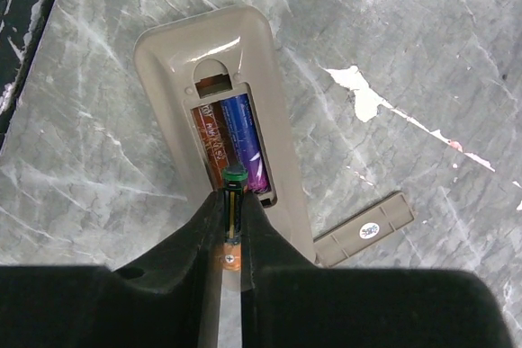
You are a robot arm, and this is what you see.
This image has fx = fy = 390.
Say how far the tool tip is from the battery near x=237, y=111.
3.5 cm

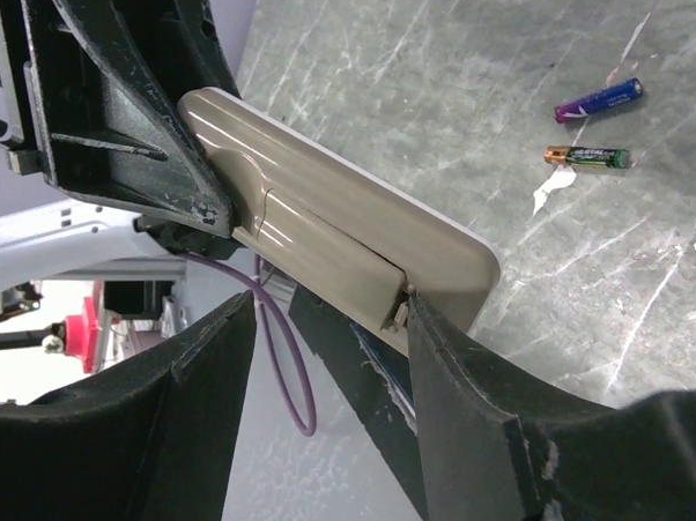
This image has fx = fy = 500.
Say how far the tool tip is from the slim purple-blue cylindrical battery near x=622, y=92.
19.5 cm

